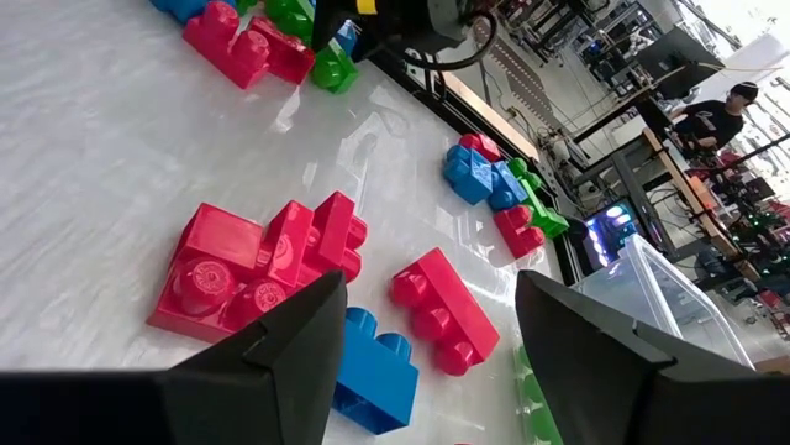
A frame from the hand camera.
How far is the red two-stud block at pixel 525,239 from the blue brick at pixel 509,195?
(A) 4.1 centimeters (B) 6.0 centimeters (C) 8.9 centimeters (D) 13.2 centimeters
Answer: B
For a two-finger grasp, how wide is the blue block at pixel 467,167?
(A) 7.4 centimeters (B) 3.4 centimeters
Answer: A
